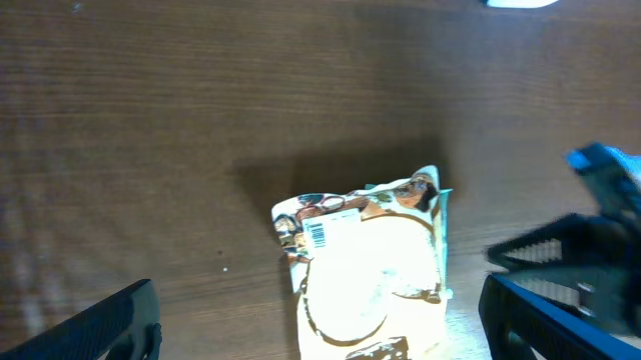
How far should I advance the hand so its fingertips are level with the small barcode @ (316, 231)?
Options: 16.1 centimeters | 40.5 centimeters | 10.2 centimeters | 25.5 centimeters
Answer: 16.1 centimeters
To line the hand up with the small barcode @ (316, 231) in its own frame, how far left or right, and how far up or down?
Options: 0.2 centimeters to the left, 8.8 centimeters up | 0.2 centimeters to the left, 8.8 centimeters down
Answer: 0.2 centimeters to the left, 8.8 centimeters down
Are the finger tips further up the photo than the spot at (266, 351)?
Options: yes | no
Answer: yes
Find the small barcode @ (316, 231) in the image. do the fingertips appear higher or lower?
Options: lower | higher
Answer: lower
